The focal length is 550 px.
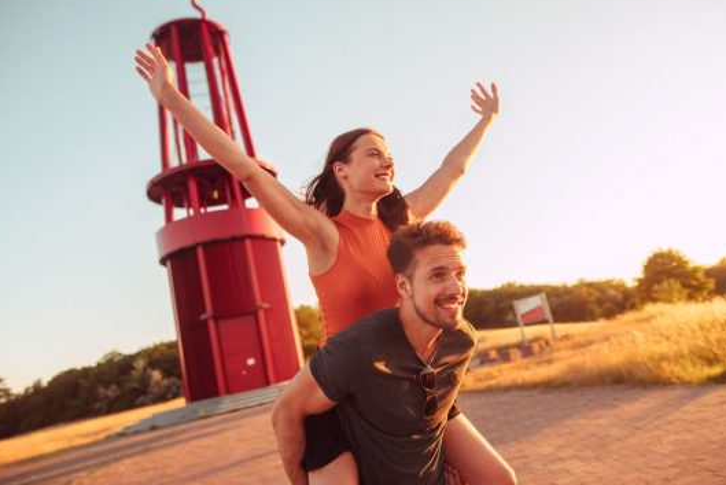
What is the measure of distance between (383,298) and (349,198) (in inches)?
24.8

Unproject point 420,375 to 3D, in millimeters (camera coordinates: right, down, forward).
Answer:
(252, 580, 2423)

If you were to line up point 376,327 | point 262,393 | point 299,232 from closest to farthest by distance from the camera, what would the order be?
point 376,327
point 299,232
point 262,393

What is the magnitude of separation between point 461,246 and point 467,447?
3.33 feet

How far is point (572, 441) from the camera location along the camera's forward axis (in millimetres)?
5832

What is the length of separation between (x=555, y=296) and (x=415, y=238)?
2029 inches

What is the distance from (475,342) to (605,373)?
26.2ft

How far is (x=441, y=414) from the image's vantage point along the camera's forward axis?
253 centimetres

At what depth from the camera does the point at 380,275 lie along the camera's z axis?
111 inches

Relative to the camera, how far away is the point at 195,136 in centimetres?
269

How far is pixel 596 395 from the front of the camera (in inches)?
332

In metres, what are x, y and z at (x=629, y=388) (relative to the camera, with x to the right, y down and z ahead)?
(4.01, 2.19, 8.30)

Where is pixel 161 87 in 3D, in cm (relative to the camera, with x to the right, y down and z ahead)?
(-102, -78, 281)

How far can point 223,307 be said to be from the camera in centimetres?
2274

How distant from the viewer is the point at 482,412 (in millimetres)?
9427

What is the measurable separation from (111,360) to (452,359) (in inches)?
2080

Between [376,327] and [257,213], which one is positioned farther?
[257,213]

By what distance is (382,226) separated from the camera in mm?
3130

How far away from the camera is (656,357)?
29.4 feet

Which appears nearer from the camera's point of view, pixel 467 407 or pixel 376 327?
pixel 376 327

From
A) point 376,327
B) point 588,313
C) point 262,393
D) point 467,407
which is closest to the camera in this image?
point 376,327

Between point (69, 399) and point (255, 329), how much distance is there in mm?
32806

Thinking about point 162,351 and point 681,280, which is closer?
point 681,280
